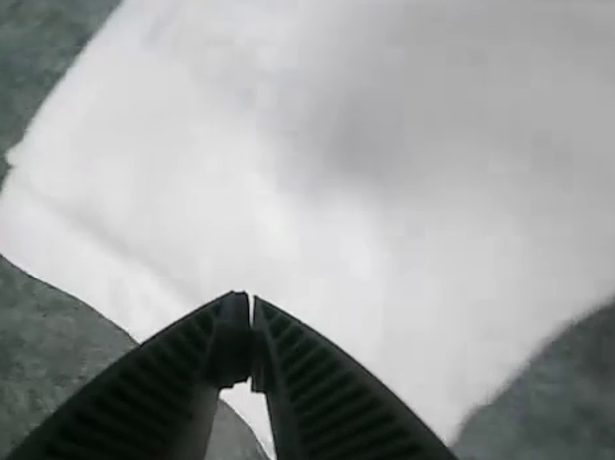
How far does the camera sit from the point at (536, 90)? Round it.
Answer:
It's 7in away.
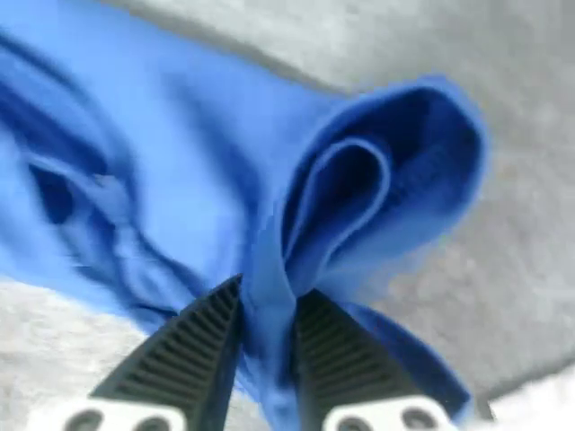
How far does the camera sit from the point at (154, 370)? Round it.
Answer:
It's 3in away.
